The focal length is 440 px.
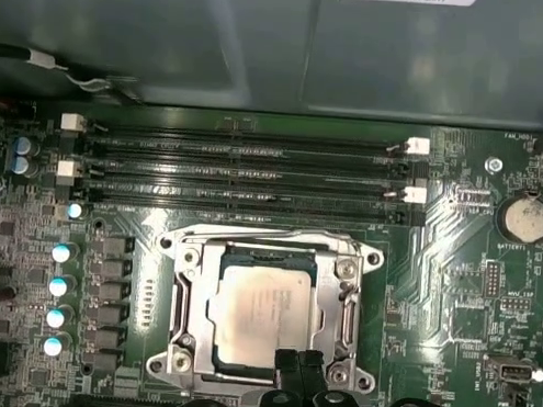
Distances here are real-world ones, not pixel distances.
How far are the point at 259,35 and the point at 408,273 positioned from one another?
0.413 ft

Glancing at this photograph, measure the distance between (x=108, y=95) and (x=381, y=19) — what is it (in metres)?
0.134

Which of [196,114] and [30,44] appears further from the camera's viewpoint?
[196,114]

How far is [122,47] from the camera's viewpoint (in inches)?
5.76

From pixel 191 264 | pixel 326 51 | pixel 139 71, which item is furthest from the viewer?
pixel 191 264

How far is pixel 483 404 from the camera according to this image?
19.4cm

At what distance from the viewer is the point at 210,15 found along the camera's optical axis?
0.378ft

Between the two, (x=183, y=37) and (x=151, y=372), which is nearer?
(x=183, y=37)

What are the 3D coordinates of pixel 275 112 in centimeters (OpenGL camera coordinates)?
(0.2, 4.2, -20.1)

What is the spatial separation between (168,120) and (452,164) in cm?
13.1

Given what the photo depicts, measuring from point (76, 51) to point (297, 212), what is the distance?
108 mm

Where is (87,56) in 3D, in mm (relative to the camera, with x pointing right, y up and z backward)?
(-67, 53, -156)

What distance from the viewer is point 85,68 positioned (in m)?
0.170

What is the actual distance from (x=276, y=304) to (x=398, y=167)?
0.079 metres

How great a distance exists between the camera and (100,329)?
0.626 feet

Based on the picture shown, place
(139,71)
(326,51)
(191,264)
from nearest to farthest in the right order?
(326,51)
(139,71)
(191,264)

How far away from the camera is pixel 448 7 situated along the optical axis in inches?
3.92

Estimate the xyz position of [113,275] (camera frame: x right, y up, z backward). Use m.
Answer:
(-0.069, -0.032, -0.191)

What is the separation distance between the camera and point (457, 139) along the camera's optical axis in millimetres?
198

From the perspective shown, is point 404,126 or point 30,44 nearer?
point 30,44

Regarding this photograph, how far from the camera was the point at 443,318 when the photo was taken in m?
0.195

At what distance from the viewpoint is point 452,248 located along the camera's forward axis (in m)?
0.196

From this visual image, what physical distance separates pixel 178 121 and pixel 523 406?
0.643 feet
